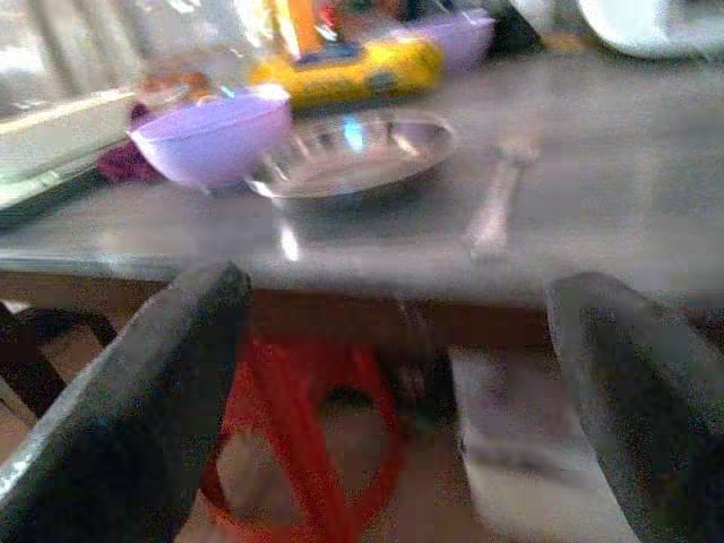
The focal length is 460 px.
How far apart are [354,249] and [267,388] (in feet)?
1.261

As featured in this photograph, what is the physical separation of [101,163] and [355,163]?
0.332 meters

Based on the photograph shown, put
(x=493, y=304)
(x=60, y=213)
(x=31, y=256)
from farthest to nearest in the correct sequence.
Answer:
(x=60, y=213) → (x=31, y=256) → (x=493, y=304)

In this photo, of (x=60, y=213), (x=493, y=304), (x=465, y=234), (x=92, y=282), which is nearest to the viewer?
(x=493, y=304)

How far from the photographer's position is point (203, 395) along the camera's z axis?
75mm

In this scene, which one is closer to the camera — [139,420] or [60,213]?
[139,420]

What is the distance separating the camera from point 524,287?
23.1 cm

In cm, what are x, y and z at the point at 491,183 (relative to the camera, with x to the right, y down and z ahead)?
(9.4, -6.0, 32.6)

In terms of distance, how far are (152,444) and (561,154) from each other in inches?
13.92

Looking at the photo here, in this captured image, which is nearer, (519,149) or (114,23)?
(519,149)

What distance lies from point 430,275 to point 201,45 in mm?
844

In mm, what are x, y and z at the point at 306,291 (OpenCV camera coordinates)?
(-32, 14, 272)

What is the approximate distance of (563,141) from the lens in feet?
1.200

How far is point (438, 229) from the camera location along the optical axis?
0.295m

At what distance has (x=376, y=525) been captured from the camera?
87.1cm

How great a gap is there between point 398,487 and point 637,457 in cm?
94.9

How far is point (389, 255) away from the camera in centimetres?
28.3

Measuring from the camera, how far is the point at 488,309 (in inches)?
8.96

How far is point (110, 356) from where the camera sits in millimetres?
64

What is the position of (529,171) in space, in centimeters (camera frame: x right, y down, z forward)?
(12.4, -6.9, 33.1)

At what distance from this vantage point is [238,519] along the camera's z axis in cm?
90.1

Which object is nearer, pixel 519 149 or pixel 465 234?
pixel 465 234

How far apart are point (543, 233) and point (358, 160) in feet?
0.575
